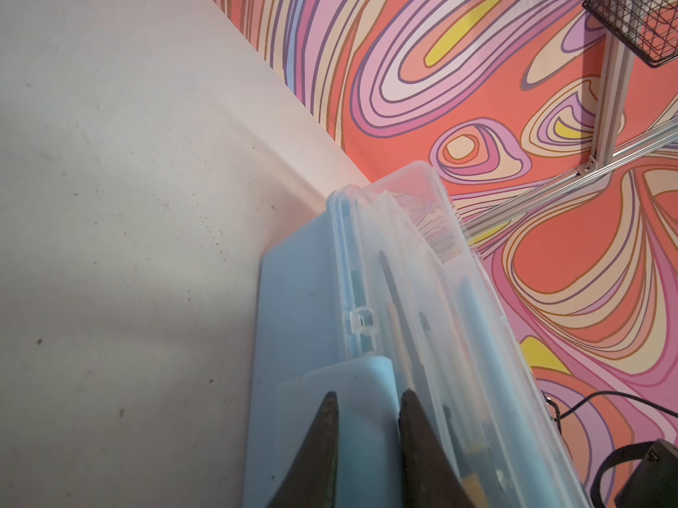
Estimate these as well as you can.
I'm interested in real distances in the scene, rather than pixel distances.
pixel (632, 269) → pixel (619, 101) length ... 31.3cm
pixel (245, 296) z-depth ... 18.0cm
farther object (pixel (246, 312) | pixel (619, 101)) ... Pixel (619, 101)
pixel (423, 437) distance from lens ... 7.1cm
